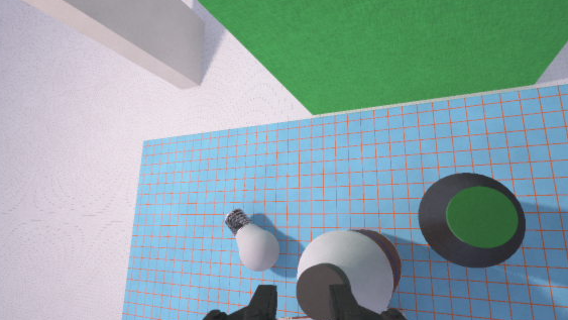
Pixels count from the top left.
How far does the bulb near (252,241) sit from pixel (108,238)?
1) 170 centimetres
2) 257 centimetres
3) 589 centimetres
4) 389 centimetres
1)
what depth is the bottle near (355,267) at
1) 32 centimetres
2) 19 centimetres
2)
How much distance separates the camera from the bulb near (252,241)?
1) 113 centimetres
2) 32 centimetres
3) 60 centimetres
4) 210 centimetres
2)
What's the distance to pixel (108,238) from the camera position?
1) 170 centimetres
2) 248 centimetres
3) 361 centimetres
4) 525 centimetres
1)
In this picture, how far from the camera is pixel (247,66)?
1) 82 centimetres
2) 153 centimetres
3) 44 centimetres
2)
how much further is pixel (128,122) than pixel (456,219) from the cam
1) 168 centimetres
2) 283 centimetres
1)
